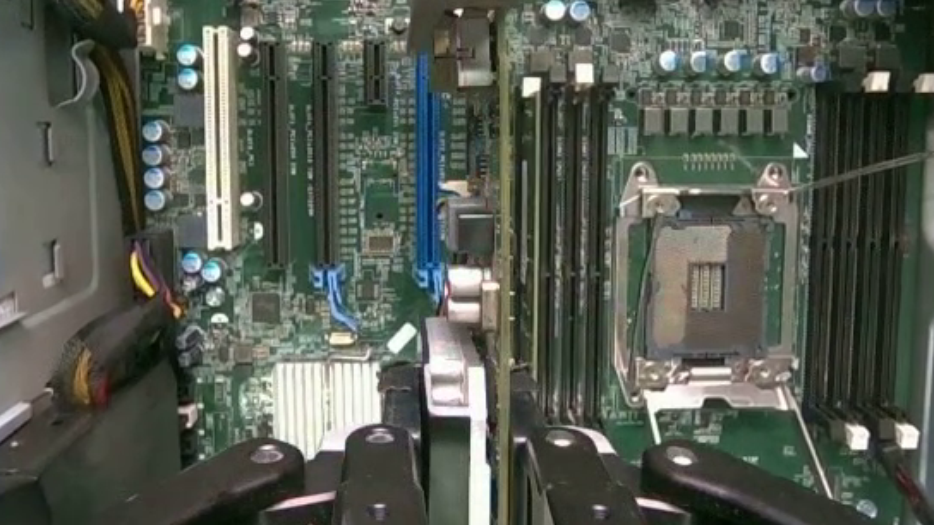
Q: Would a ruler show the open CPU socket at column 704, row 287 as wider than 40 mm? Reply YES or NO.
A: YES
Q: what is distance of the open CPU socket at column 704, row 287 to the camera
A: 0.279 m
